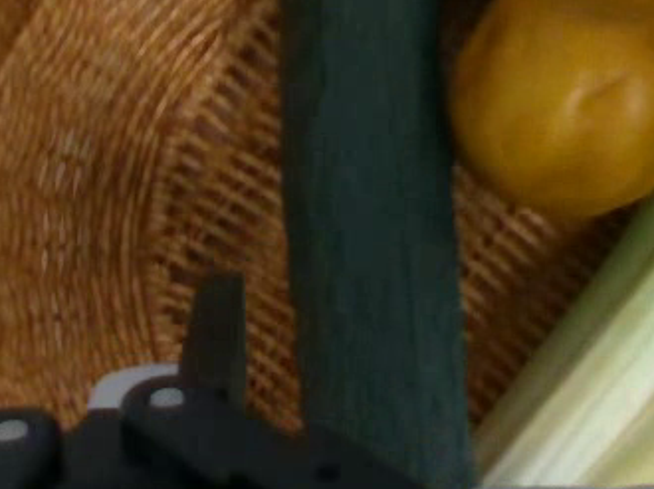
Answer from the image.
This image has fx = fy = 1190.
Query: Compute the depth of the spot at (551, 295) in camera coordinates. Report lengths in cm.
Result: ~31.9 centimeters
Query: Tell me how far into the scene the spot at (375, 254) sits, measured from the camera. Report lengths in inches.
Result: ~10.1 inches
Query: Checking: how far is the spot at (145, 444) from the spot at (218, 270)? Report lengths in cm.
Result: ~18.8 centimeters
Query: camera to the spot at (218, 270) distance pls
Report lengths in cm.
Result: ~32.0 centimeters
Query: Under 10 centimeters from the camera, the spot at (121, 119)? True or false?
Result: false
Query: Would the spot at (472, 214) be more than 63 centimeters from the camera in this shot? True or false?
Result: false
